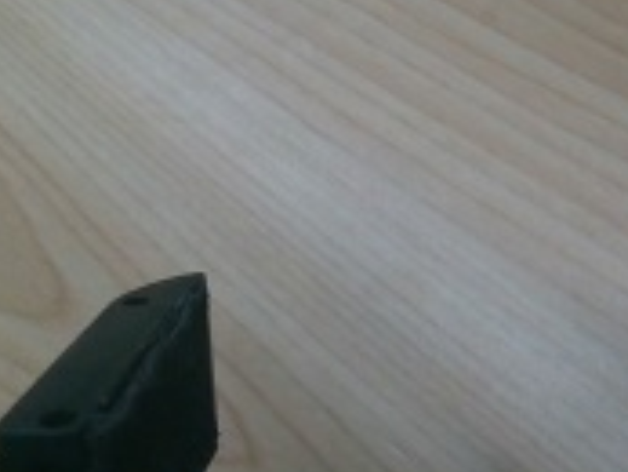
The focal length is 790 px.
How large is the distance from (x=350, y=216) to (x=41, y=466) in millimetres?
88

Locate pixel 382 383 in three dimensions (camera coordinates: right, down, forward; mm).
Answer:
(12, 25, 131)

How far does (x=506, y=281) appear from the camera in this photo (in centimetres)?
14.1

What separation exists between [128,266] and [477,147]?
6.9 cm

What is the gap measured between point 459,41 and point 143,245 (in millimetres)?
78

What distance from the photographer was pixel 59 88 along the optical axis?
0.155 metres

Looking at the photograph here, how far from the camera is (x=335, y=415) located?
12.8cm

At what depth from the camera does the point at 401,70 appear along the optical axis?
161 mm

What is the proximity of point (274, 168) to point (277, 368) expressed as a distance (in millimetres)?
39

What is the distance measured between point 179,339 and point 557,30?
12.2 cm

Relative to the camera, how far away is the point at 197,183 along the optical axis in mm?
147

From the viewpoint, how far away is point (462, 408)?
129mm

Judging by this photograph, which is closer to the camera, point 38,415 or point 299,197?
point 38,415

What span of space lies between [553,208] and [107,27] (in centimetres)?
9.5

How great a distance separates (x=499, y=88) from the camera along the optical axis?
161 mm

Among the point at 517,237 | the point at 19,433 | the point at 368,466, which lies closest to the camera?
the point at 19,433

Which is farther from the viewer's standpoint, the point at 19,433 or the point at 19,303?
the point at 19,303

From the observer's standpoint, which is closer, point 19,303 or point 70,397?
point 70,397

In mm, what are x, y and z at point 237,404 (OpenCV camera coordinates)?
(-12, 27, 128)

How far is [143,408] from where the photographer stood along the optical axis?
2.93 inches

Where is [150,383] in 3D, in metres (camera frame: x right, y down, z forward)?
(-0.015, 0.014, 0.077)

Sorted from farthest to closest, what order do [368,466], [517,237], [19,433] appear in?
[517,237] → [368,466] → [19,433]

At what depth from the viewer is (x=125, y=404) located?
0.071 metres
